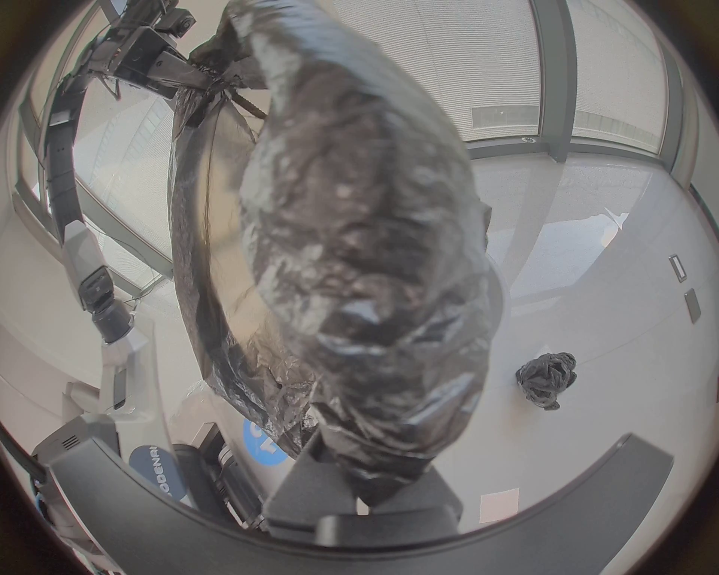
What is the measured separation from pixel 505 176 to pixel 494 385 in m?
0.79

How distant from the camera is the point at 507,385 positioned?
1.093 feet

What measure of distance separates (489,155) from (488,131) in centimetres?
12.8

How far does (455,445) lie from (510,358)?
227 millimetres

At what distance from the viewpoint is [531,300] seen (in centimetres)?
39.1

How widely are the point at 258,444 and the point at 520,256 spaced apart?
0.73 m

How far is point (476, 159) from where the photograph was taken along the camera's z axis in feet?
2.35

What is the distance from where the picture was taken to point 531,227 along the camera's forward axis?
47.9 cm

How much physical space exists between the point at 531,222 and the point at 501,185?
8.69 inches

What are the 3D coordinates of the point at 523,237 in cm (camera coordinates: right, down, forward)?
(50.5, -15.1, 47.5)

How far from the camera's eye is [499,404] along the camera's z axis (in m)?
0.32

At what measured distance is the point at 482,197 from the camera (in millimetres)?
606

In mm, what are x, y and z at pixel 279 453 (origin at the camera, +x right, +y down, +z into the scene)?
(-107, 222, 195)

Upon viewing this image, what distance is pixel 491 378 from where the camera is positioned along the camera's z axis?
13.96 inches

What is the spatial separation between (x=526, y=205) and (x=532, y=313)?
0.42 metres

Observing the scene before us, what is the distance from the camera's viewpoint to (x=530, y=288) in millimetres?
406

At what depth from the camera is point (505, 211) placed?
0.54 meters

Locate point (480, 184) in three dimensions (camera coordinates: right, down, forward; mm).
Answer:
(482, -407, 638)
